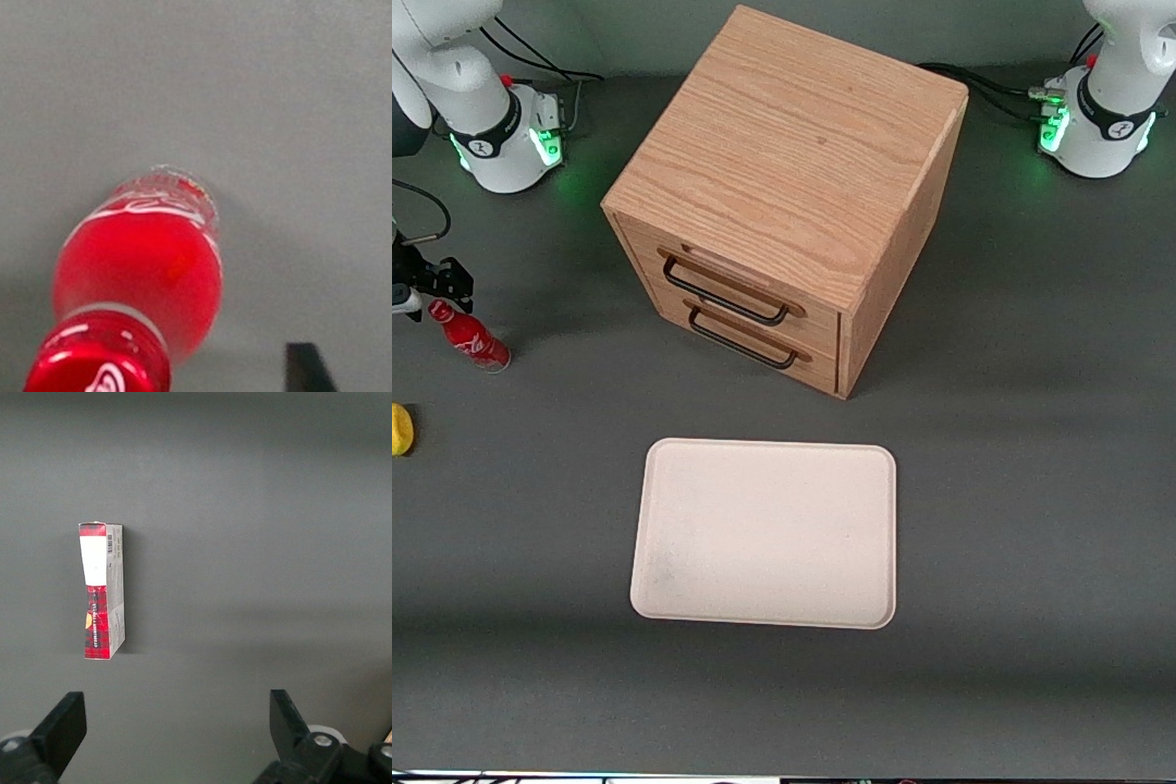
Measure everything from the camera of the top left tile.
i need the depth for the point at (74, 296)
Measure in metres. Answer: Around 0.150 m.
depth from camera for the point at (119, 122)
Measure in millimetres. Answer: Around 296 mm.
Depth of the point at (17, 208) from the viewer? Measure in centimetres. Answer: Around 30.2 cm.
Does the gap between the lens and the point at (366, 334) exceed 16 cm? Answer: Yes.
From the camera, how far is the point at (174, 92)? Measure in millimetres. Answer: Around 293 mm.
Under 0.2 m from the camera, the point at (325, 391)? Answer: Yes.
